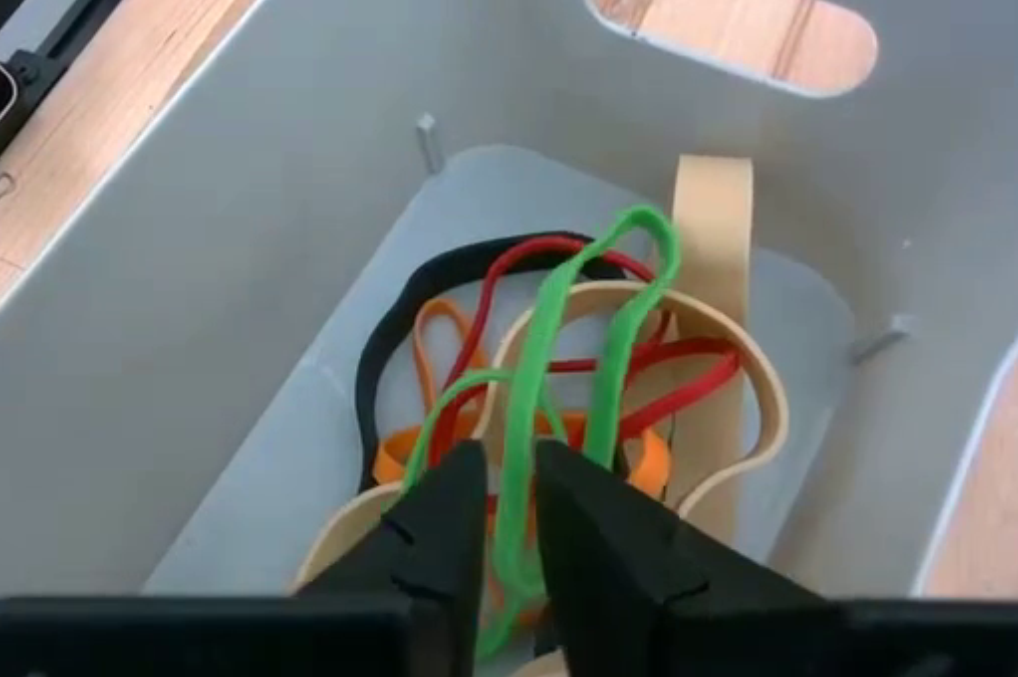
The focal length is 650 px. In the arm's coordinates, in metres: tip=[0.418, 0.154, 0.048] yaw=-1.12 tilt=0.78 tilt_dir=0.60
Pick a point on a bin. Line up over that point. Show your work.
Bin: pixel (168, 347)
Going straight down, the gripper lands at: (507, 469)
Error right in the picture: about -0.069 m
Error up in the picture: about 0.028 m
Picture right, in the arm's axes = (cos(yaw), sin(yaw)) = (cos(-1.12), sin(-1.12)) = (0.436, -0.900)
Picture up, in the arm's axes = (-sin(yaw), cos(yaw)) = (0.900, 0.436)
Move = error right * picture right + error up * picture up = -0.069 * (0.436, -0.900) + 0.028 * (0.900, 0.436) = (-0.005, 0.074) m
Target = tip + move = (0.418, 0.154) + (-0.005, 0.074) = (0.413, 0.228) m
Distance to move = sqrt((-0.005)^2 + 0.074^2) = 0.074 m
Lined up before moving (within 0.02 m)? 0.074 >= 0.02, so no
